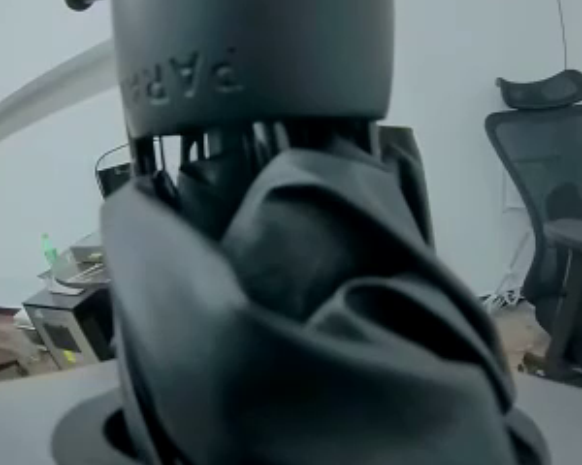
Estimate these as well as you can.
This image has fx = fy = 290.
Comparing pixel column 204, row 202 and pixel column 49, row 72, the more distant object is pixel column 49, row 72.
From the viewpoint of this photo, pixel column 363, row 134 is 6.0 cm away.
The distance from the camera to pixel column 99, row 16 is 92.3 cm.
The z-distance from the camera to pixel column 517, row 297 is 110.2 cm.
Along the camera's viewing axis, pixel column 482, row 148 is 96.0 cm out.
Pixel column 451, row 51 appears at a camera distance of 85.3 cm.
